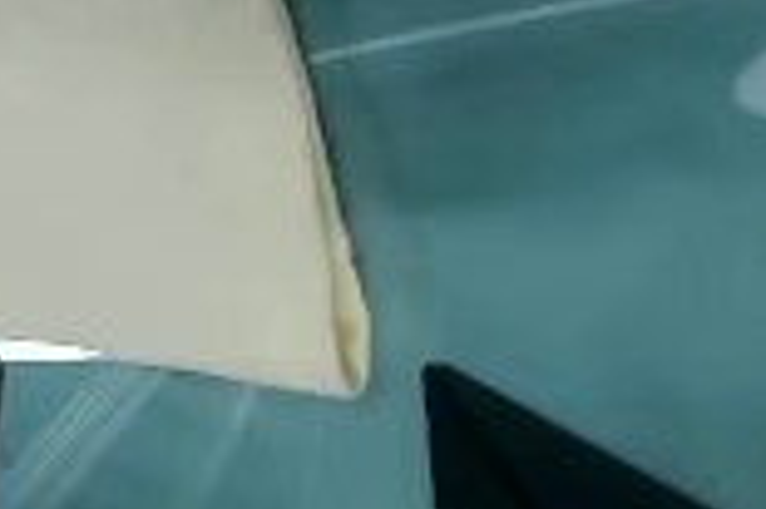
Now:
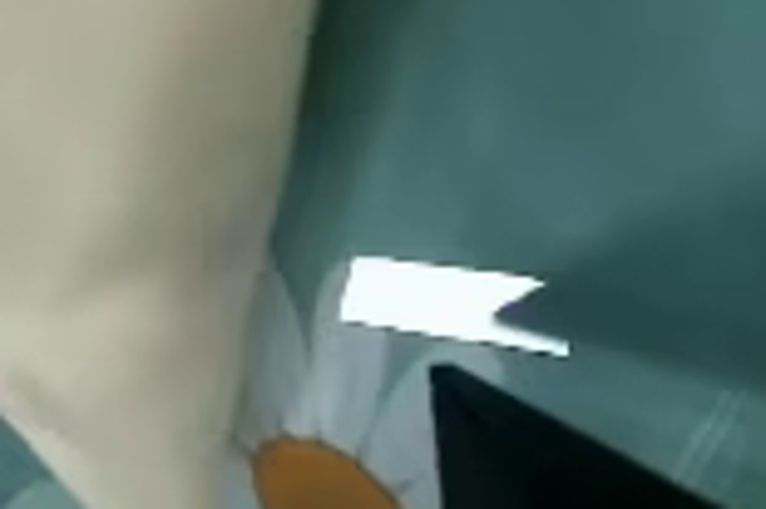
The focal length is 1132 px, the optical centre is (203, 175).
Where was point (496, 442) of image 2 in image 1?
on the gripper
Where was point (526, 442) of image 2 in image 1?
on the gripper
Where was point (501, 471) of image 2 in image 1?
on the gripper
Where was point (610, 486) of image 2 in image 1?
on the gripper
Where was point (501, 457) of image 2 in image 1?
on the gripper
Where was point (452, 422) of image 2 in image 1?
on the gripper
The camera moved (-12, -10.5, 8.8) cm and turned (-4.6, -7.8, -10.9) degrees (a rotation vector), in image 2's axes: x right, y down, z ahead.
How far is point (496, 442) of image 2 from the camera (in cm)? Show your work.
Match in image 1: it moves with the camera, so can't triangulate
Estimated depth ≈ 16.5 cm
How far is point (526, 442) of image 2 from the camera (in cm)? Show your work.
Match in image 1: it moves with the camera, so can't triangulate
Estimated depth ≈ 15.9 cm
